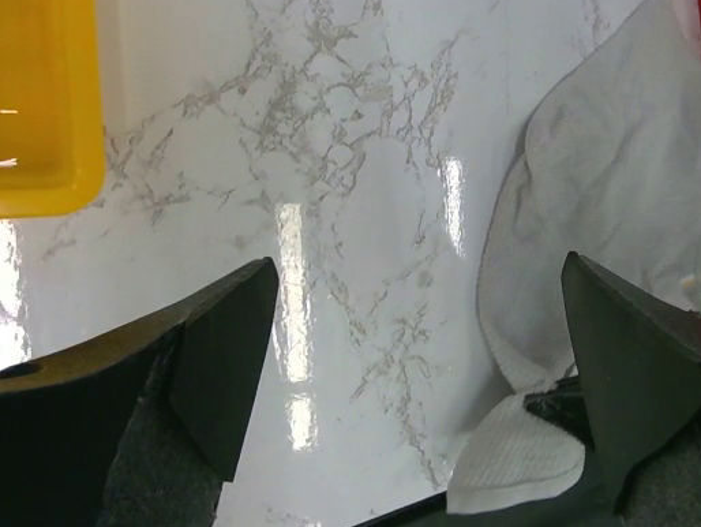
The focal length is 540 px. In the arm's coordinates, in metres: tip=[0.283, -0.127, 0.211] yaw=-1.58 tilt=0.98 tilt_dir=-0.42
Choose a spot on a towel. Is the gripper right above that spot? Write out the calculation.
Towel: pixel (649, 154)
Spot straight below the gripper: (250, 231)
Gap right in the picture ≈ 0.358 m
Gap up in the picture ≈ 0.058 m
Picture right, in the arm's axes = (cos(yaw), sin(yaw)) = (cos(-1.58), sin(-1.58)) = (-0.009, -1.000)
Picture up, in the arm's axes = (-sin(yaw), cos(yaw)) = (1.000, -0.009)
Move = gap right × picture right + gap up × picture up = 0.358 × (-0.009, -1.000) + 0.058 × (1.000, -0.009) = (0.055, -0.359) m
New position = tip + move = (0.283, -0.127) + (0.055, -0.359) = (0.338, -0.486) m
Distance to move = √(0.055² + (-0.359)²) = 0.363 m
Lined up (within 0.02 m)? 0.363 ≥ 0.02, so no
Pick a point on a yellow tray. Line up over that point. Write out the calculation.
Yellow tray: pixel (40, 112)
Spot straight below the gripper: (250, 231)
Gap right in the picture ≈ -0.104 m
Gap up in the picture ≈ 0.063 m
Picture right, in the arm's axes = (cos(yaw), sin(yaw)) = (cos(-1.58), sin(-1.58)) = (-0.009, -1.000)
Picture up, in the arm's axes = (-sin(yaw), cos(yaw)) = (1.000, -0.009)
Move = gap right × picture right + gap up × picture up = -0.104 × (-0.009, -1.000) + 0.063 × (1.000, -0.009) = (0.064, 0.103) m
New position = tip + move = (0.283, -0.127) + (0.064, 0.103) = (0.347, -0.024) m
Distance to move = √(0.064² + 0.103²) = 0.121 m
Lined up before moving (within 0.02 m)? 0.121 ≥ 0.02, so no
